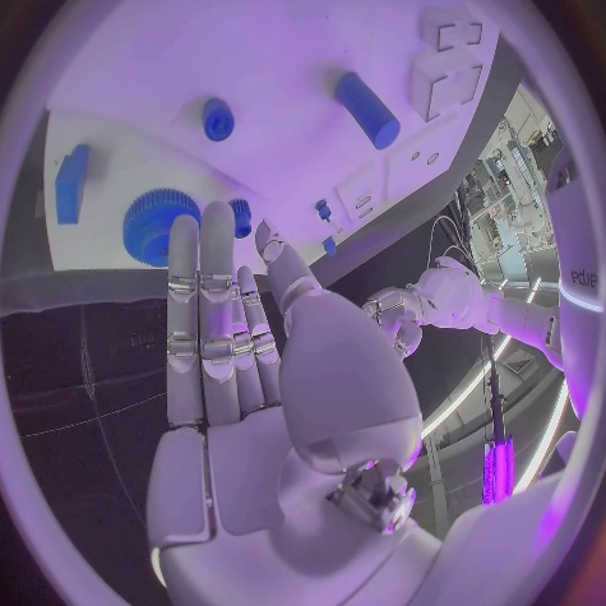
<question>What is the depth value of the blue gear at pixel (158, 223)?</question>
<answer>roughly 8.4 centimetres</answer>
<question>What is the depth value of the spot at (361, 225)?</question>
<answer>roughly 30.8 centimetres</answer>
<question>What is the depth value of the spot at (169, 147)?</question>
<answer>roughly 6.1 centimetres</answer>
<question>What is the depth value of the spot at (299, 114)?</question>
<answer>roughly 7.8 centimetres</answer>
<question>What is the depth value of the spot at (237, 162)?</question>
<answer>roughly 9.0 centimetres</answer>
